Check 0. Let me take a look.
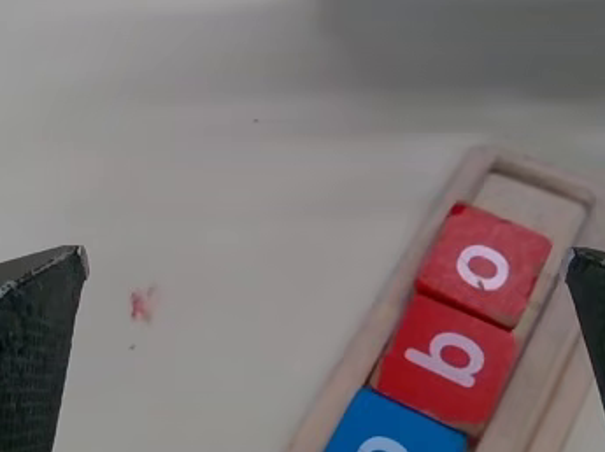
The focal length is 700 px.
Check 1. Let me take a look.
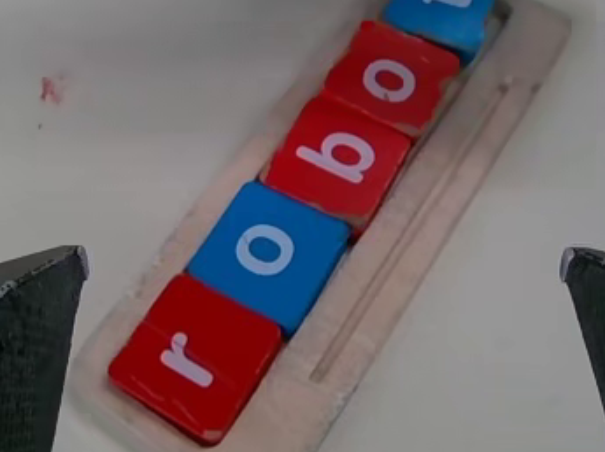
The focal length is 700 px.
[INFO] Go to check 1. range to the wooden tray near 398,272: 7.3 inches
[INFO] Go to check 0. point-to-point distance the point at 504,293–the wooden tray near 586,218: 1.6 inches
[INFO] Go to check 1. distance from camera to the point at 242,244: 7.1 inches
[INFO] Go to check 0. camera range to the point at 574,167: 8.9 inches
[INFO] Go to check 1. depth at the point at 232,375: 6.4 inches
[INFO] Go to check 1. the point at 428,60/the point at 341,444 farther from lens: the point at 428,60
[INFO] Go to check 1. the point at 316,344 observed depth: 6.8 inches
